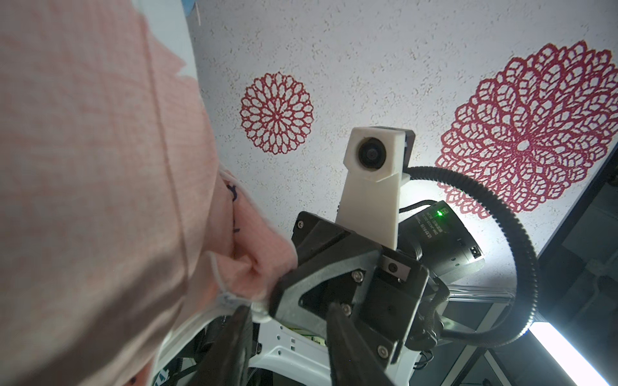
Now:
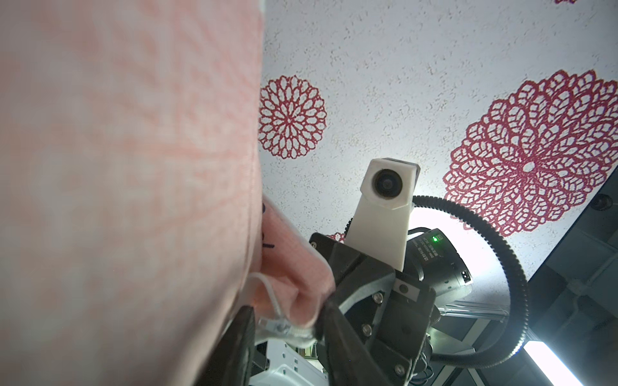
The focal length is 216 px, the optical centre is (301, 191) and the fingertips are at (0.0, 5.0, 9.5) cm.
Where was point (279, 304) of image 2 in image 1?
[222, 278]
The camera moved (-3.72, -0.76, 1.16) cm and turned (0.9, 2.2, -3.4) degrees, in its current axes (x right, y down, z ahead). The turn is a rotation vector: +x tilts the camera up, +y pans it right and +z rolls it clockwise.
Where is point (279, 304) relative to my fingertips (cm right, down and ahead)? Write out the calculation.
Match in image 1: (222, 278)
Lens distortion: small
With the camera's turn undone = (222, 278) rotated by (-0.9, -2.2, 3.4) degrees = (207, 278)
Parallax in x = 207 − 279 = -72 px
Pixels from centre = 207 − 301 = -94 px
Depth = (focal length × move right − pixels from centre × move ahead) / parallax = (216 × (-3.72) − (-94) × 1.16) / (-72) = (-803.52 − (-109.04)) / (-72) = -694.48 / (-72) = 9.6 cm
Right of the camera ≈ -1.0 cm
Down from the camera ≈ 4.7 cm
From the fingertips = (right, down, depth) − fingertips = (-1.0, 4.7, 9.6) − (0.0, 5.0, 9.5) = (-1.0, -0.3, 0.1) cm
If I closed now, would that point be between the fingertips? yes
